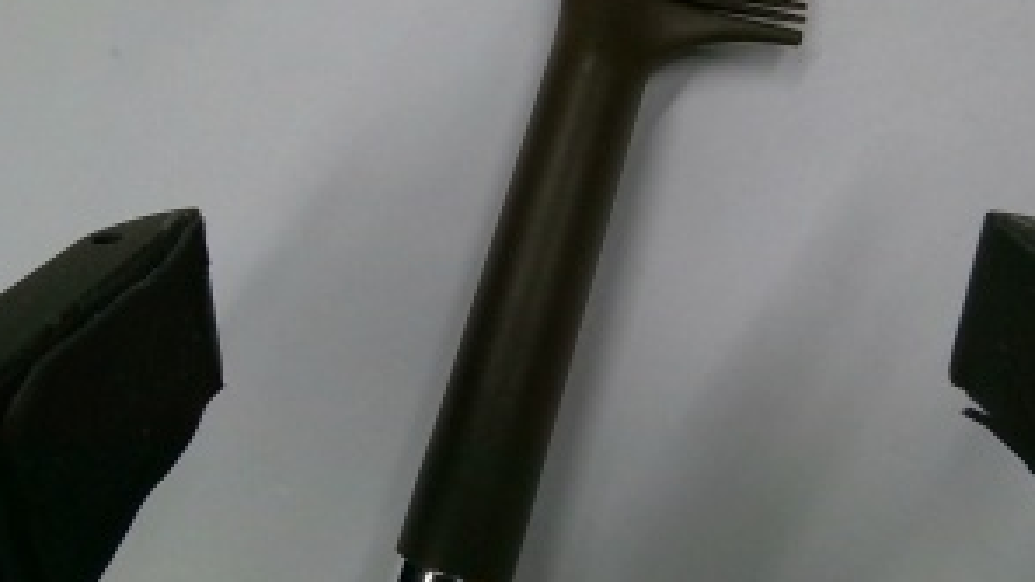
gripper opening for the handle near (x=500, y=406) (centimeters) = 1.7
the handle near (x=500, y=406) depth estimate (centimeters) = 11.8
